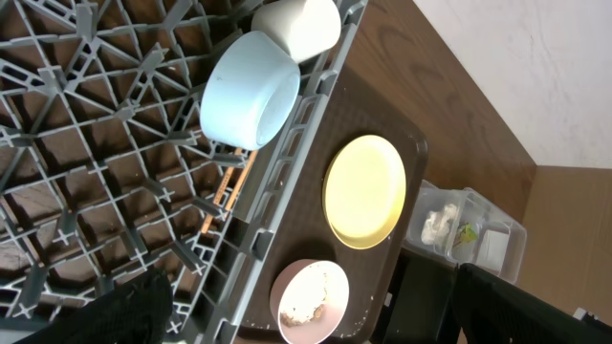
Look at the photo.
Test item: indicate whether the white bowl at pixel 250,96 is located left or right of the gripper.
Left
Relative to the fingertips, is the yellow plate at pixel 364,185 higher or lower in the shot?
Higher
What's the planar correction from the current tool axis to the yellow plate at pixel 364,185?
Right by 9.4 centimeters / down by 17.6 centimeters
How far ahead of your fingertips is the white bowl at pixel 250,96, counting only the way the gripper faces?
Roughly 19.8 centimeters
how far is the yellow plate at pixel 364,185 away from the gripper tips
Roughly 43.4 centimeters
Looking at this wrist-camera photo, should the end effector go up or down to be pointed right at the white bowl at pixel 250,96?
Up
